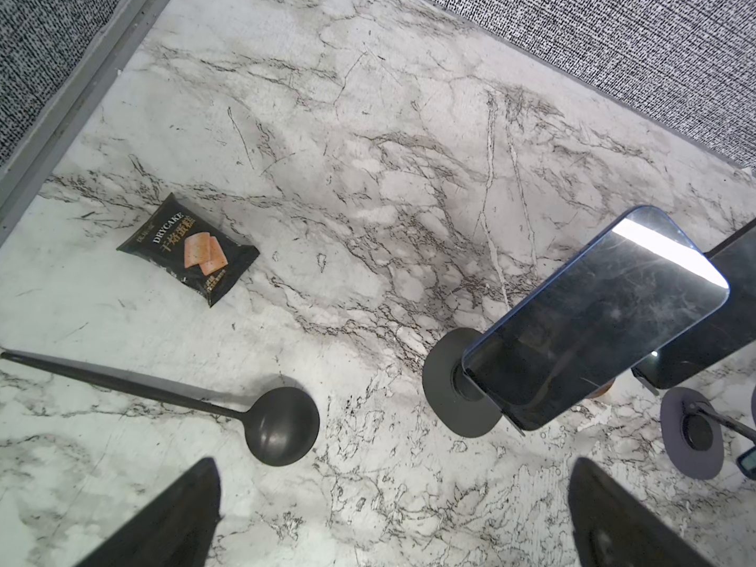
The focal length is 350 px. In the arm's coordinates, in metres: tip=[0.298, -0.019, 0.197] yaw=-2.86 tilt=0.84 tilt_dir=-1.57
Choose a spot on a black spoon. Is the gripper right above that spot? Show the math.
Black spoon: at (282, 425)
Where the gripper would land: (315, 429)
Offset right in the picture ≈ -0.023 m
Offset up in the picture ≈ 0.004 m
Picture right, in the arm's axes = (cos(yaw), sin(yaw)) = (cos(-2.86), sin(-2.86)) = (-0.961, -0.278)
Picture up, in the arm's axes = (-sin(yaw), cos(yaw)) = (0.278, -0.961)
Move = offset right × picture right + offset up × picture up = -0.023 × (-0.961, -0.278) + 0.004 × (0.278, -0.961) = (0.023, 0.003) m
New position = tip + move = (0.298, -0.019) + (0.023, 0.003) = (0.321, -0.016) m
Distance to move = √(0.023² + 0.003²) = 0.023 m
Lined up (within 0.02 m)? 0.023 ≥ 0.02, so no
